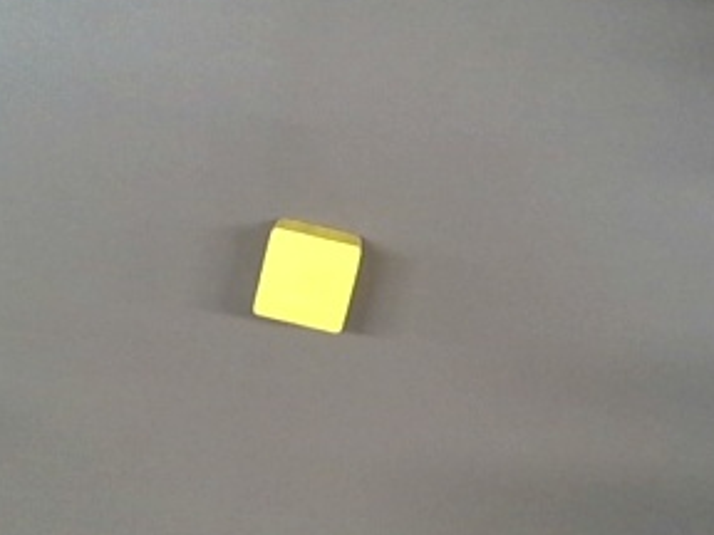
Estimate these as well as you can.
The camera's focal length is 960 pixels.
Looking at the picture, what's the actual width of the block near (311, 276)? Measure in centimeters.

5.2 cm

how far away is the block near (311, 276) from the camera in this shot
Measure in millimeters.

517 mm

